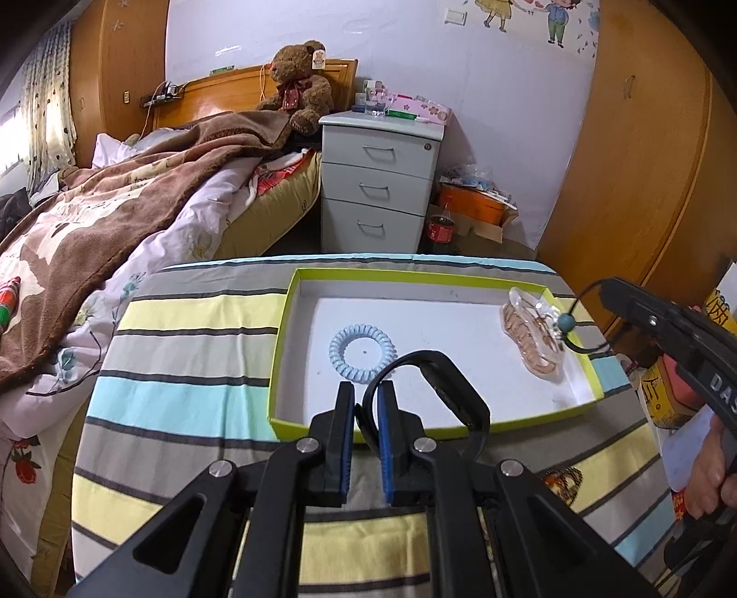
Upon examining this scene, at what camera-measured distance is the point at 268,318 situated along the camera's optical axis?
25.2 centimetres

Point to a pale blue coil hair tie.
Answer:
[362,354]

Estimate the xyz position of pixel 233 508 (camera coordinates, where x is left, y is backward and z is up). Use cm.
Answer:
(3.5, -5.7, -5.1)

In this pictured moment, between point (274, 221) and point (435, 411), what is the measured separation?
29.61 inches

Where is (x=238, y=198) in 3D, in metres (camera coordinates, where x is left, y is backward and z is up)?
(0.335, -0.658, 0.316)

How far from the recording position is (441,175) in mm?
1128

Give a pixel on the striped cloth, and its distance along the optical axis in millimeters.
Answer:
(184,368), 205 millimeters

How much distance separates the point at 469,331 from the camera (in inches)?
10.34

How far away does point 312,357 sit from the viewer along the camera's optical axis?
0.227 m

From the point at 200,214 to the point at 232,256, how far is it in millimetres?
164

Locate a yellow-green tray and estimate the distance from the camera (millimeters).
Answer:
[414,274], 266 millimeters

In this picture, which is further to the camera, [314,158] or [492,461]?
[314,158]

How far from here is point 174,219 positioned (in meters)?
0.487

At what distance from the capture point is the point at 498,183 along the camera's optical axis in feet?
3.752

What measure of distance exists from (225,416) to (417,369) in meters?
0.156

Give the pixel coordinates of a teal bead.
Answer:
(568,323)

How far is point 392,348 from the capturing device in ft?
0.773

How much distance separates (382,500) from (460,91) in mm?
1402

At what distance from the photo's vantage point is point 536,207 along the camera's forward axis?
1.156 metres

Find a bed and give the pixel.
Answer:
(115, 215)

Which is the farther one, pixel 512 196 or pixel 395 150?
pixel 512 196

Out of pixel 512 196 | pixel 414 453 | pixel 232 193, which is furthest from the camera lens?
pixel 512 196

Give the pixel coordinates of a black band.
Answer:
(454,391)
